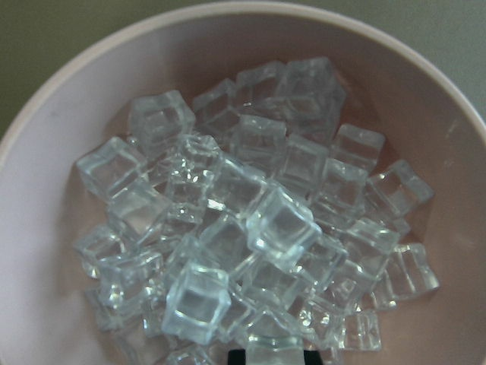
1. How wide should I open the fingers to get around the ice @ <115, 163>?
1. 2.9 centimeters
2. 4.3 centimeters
1. 2.9 centimeters
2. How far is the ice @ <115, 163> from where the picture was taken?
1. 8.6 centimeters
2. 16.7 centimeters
2. 16.7 centimeters
